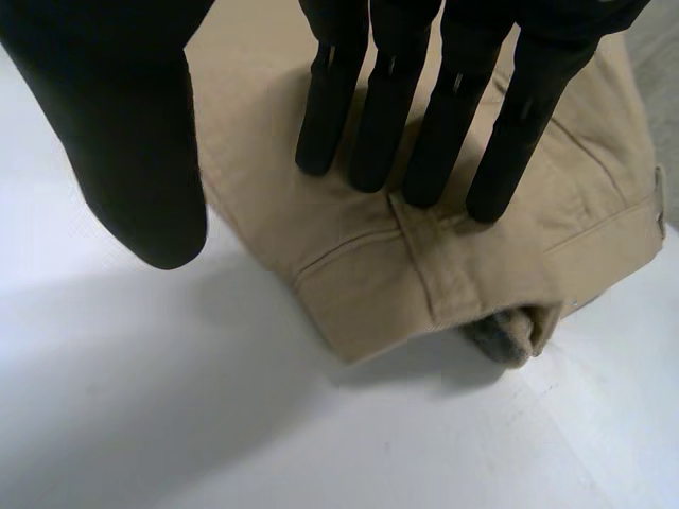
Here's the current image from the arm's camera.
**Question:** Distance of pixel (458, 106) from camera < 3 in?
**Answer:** no

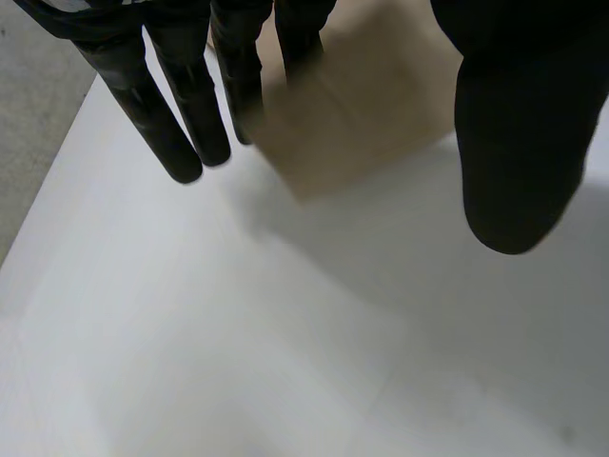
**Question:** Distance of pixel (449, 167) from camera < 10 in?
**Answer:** yes

